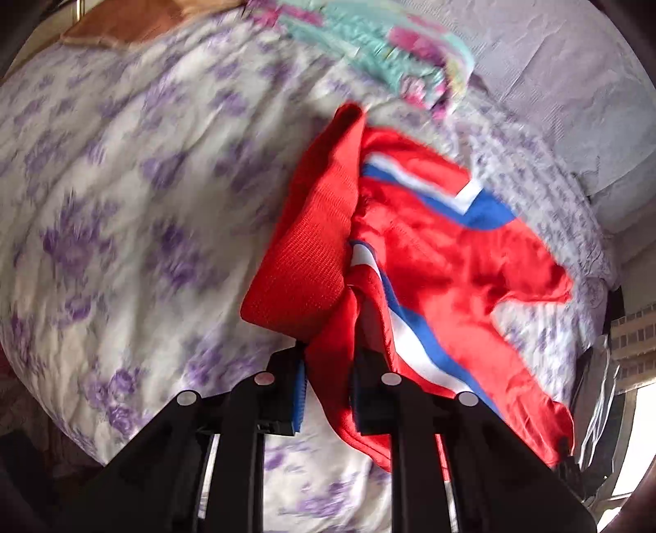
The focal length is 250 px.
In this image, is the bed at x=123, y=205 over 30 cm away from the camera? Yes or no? No
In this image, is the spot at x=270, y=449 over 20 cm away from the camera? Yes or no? No
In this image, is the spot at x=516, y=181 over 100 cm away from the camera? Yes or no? No
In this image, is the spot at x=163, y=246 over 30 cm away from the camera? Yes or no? No
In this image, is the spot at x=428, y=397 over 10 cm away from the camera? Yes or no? No
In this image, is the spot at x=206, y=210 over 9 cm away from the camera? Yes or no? Yes
